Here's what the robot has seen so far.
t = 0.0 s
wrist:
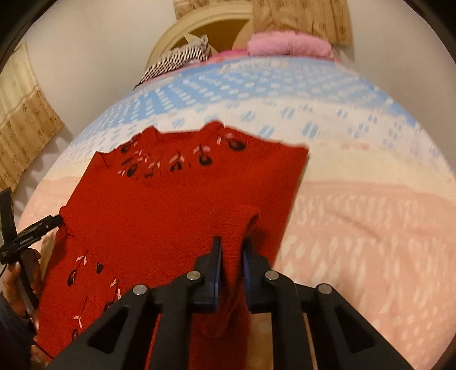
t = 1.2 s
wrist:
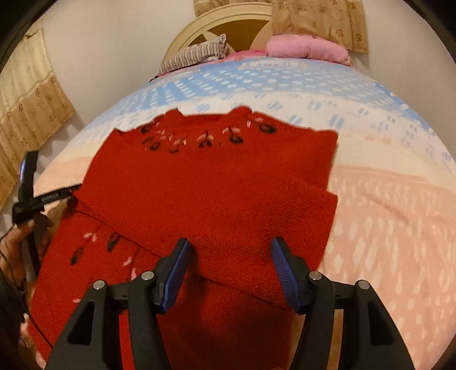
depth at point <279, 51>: 748 millimetres
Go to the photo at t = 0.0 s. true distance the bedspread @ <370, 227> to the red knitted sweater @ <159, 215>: 214 millimetres
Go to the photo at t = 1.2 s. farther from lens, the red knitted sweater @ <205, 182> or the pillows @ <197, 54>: the pillows
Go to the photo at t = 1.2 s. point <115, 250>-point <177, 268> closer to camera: point <177, 268>
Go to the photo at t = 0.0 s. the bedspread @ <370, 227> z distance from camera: 128 millimetres
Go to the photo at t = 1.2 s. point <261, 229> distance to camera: 122 millimetres
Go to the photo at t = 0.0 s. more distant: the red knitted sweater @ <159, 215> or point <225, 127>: point <225, 127>
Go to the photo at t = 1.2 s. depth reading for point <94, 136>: 454 millimetres
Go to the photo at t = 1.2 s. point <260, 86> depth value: 390 millimetres
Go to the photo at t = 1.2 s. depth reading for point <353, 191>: 143 millimetres
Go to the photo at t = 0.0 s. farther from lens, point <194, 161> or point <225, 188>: point <194, 161>
